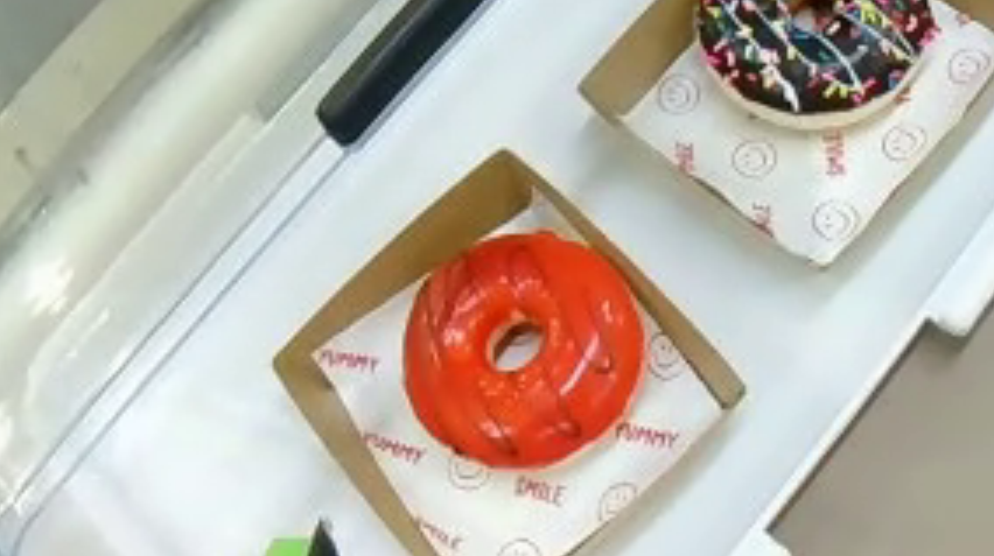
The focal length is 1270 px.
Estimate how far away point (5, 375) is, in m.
0.338
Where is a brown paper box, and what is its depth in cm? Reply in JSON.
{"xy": [505, 183], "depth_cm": 49.9}
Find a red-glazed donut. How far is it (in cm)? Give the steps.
Location: (544, 288)
Edge pixels: (404, 351), (642, 351)
Span in pixels = 642 − 404 = 238 px
Physical span ≈ 9.1 cm
Depth = focal length × physical span ÷ span in pixels = 1270 × 9.1 ÷ 238 = 48.6 cm
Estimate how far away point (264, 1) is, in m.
0.372
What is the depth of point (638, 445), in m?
0.465
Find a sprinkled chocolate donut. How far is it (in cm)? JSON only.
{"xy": [817, 22], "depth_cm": 51.9}
